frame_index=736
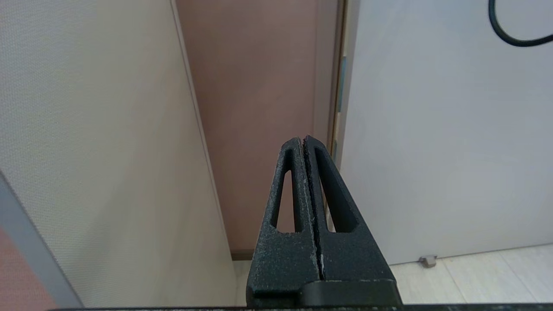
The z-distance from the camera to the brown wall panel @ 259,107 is twenty-six inches.
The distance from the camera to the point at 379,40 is nineteen inches.
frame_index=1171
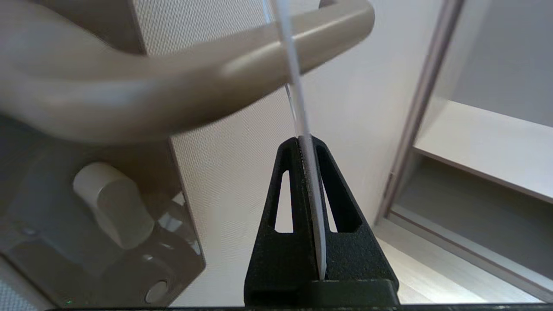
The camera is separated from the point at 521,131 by thirty-nine inches.
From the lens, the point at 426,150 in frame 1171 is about thirty-seven inches away.
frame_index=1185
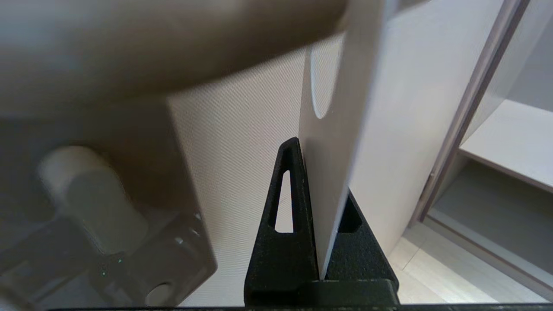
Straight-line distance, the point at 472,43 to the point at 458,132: fourteen inches.
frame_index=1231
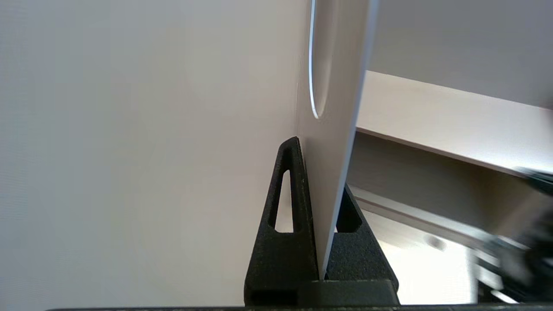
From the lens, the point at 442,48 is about forty-one inches away.
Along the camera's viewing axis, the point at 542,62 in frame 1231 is forty-one inches out.
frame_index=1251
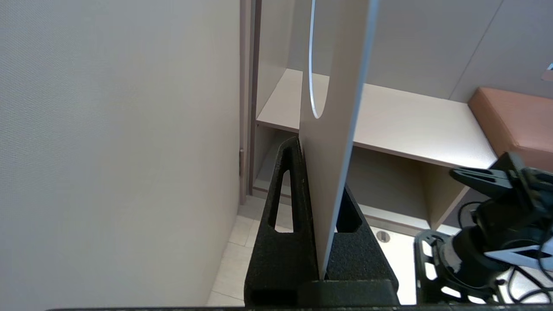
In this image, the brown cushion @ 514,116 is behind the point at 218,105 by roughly sixteen inches.
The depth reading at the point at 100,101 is twelve inches.
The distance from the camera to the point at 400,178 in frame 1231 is forty-six inches.
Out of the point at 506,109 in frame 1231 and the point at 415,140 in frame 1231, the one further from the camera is the point at 506,109 in frame 1231.
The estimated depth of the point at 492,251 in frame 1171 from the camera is thirty-nine inches.
